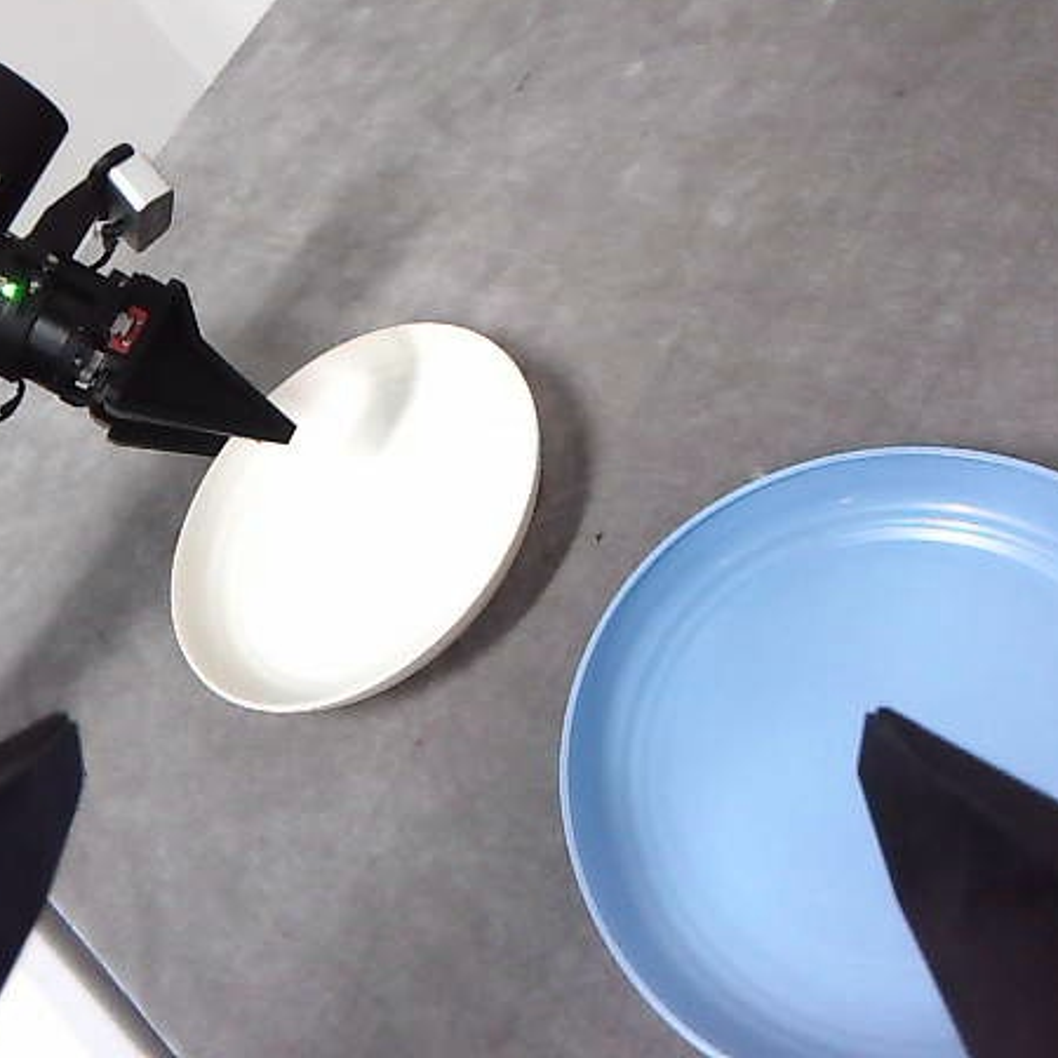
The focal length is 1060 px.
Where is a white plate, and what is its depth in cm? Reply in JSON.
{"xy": [344, 551], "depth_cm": 48.5}
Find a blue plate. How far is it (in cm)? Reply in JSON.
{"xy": [965, 588], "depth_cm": 33.9}
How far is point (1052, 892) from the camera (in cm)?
8.7
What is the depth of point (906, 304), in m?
0.409
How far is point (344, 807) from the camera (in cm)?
42.2
